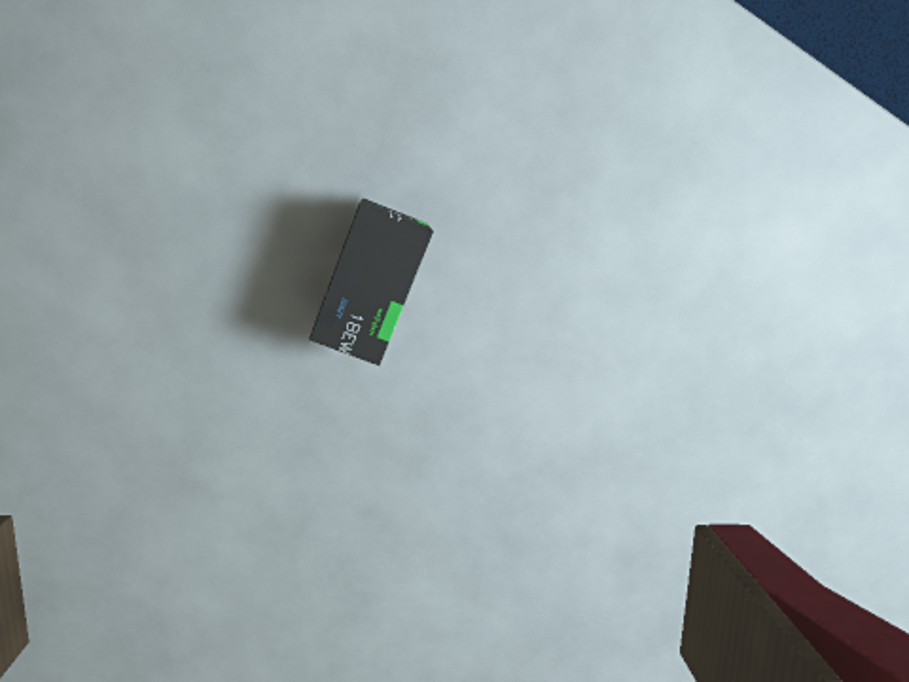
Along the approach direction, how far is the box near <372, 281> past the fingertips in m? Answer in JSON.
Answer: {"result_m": 0.27}
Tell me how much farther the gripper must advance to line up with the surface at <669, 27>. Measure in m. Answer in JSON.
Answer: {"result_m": 0.33}
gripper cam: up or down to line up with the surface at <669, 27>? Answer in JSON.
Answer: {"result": "up"}
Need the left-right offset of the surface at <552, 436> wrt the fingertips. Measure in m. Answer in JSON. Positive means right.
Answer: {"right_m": 0.11}
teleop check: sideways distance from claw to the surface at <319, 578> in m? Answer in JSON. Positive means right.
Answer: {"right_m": -0.05}
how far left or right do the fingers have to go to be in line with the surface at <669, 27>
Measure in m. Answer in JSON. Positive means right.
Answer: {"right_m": 0.16}
